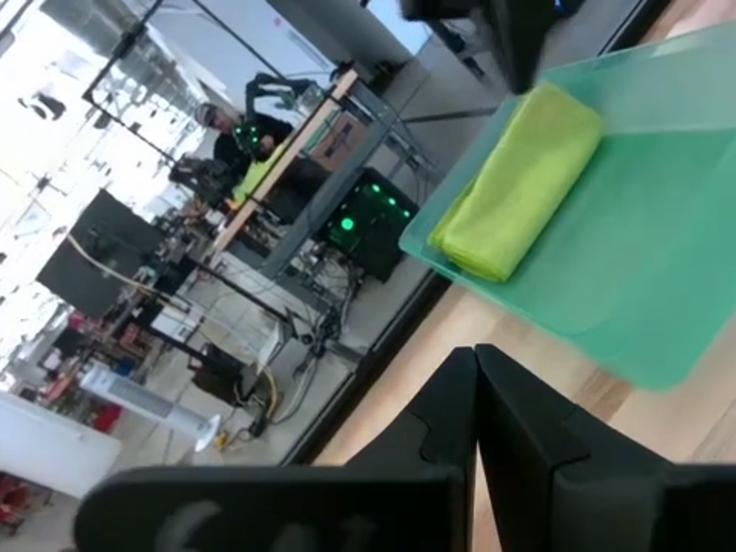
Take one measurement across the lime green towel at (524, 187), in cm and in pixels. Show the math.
Physical span ~ 6.8 cm
Edge pixels: (486, 161), (555, 209)
Apparent span = sqrt((555 - 486)**2 + (209 - 161)**2) = 84 px
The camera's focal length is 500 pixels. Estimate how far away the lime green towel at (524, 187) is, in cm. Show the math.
Distance = focal length * physical span / apparent span = 500 * 6.8 / 84 = 40.5 cm
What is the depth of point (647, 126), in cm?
35.9
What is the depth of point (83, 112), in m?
3.34
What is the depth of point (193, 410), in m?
3.45
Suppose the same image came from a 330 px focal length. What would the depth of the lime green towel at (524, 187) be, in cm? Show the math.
Distance = focal length * physical span / apparent span = 330 * 6.8 / 84 = 26.7 cm
